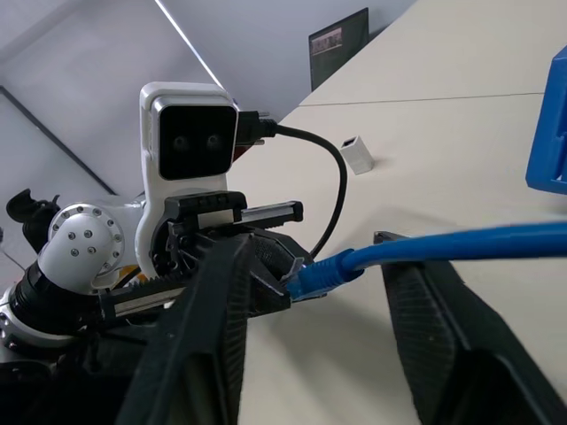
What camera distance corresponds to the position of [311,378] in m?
0.216

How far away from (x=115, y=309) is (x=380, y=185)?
242 millimetres

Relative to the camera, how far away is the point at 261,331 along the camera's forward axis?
0.273 meters

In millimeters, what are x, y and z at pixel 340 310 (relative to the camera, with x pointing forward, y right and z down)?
(240, 42, 67)

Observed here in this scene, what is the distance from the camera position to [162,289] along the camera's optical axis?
165 mm

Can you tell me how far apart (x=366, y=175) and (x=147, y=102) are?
23.5 cm

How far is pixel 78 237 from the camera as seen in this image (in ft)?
0.811

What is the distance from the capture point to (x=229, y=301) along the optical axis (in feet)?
0.221

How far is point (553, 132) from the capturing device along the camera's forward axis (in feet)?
0.566

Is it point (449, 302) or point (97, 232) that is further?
point (97, 232)

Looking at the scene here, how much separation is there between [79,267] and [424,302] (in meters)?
0.254

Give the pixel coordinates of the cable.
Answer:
[443, 248]

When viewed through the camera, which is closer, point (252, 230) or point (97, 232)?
point (252, 230)

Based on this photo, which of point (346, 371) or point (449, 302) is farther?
point (346, 371)

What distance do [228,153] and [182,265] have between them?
0.210 ft

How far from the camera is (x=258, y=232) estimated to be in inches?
7.34

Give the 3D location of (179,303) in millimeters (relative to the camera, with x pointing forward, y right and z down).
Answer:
(68, -20, 18)

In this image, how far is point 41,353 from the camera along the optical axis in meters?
0.275
